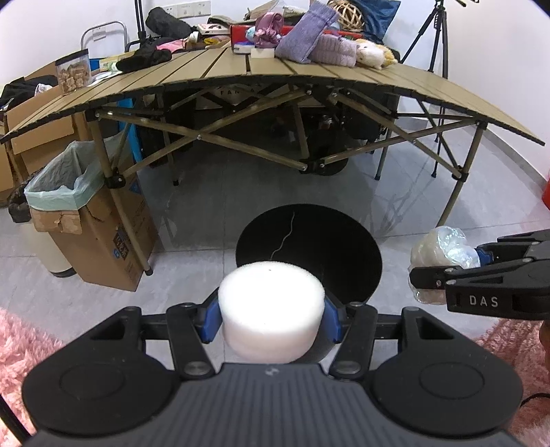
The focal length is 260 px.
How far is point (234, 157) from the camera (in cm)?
110.4
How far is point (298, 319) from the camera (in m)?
0.110
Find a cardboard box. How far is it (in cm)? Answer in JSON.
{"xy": [110, 237], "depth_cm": 49.4}
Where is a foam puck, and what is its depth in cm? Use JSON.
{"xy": [272, 309], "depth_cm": 11.5}
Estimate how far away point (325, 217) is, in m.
0.450
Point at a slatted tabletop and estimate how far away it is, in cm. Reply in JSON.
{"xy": [309, 79], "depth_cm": 28.4}
